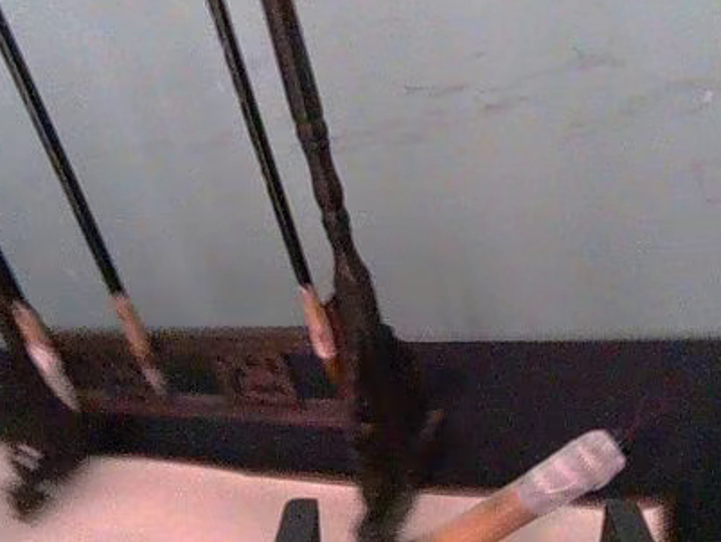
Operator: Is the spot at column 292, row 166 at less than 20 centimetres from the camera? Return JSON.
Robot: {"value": false}
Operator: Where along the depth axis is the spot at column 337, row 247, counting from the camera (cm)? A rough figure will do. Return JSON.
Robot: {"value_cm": 32}
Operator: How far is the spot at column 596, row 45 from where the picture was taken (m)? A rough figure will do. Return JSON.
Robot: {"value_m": 0.39}
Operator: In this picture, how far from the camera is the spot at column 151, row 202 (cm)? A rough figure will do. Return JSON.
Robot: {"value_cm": 59}
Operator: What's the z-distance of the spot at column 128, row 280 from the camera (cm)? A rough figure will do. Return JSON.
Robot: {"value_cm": 65}
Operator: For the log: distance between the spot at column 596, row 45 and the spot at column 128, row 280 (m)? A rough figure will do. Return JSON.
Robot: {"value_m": 0.44}
